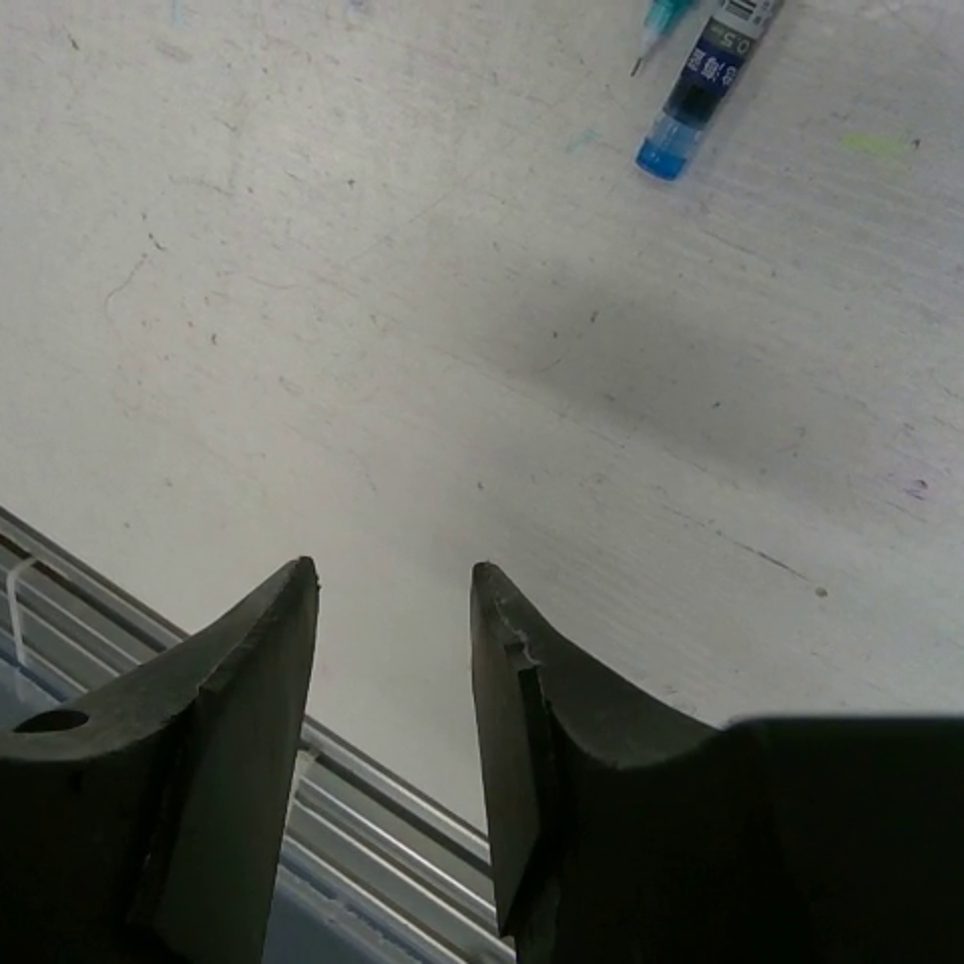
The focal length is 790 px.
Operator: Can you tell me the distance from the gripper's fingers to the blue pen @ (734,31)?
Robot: Approximately 11.9 cm
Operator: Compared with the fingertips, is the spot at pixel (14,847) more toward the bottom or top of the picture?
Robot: Bottom
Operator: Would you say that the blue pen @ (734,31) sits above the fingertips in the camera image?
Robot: Yes
